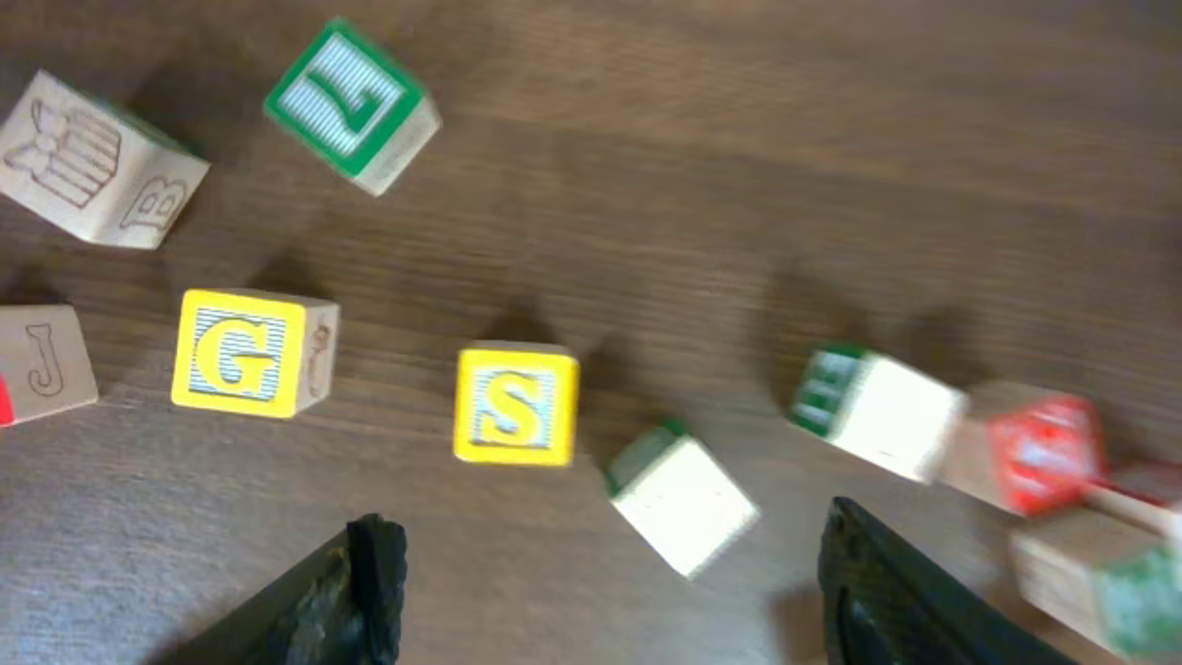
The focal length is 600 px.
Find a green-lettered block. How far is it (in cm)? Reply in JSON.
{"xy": [872, 405], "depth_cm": 19.1}
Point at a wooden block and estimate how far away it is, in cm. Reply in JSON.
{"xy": [255, 340], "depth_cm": 16.3}
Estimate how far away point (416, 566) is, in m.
0.204
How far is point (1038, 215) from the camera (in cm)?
22.8
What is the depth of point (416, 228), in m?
0.198
